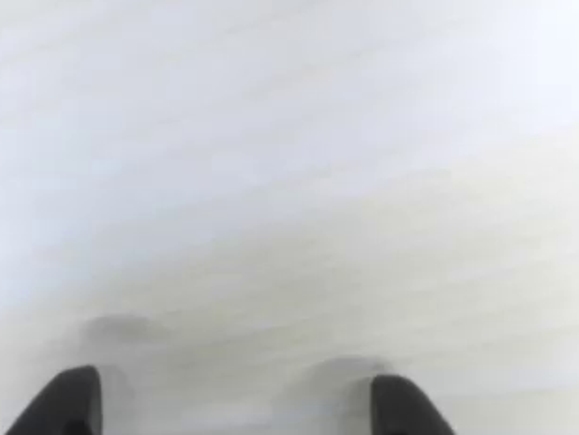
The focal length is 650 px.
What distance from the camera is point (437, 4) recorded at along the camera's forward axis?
0.389 feet

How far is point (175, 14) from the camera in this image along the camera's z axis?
0.12 metres

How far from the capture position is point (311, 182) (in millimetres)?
121

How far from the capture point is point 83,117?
126 millimetres
